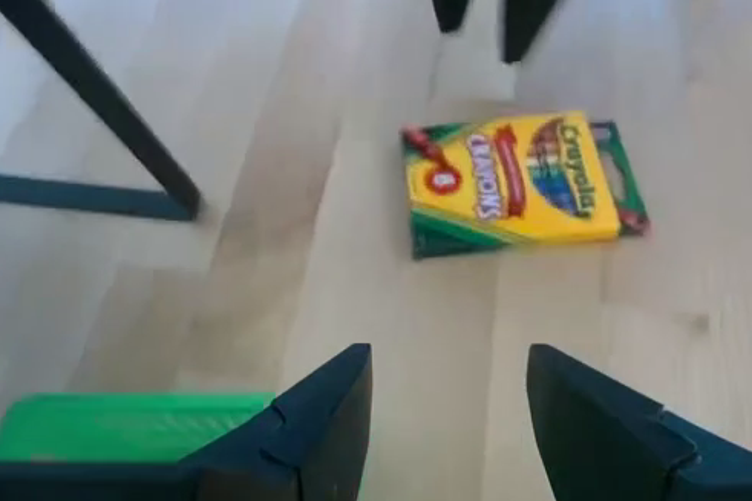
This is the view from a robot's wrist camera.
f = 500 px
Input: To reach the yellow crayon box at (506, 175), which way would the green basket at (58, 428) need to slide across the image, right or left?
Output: right
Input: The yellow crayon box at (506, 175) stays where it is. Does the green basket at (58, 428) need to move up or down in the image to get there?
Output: up
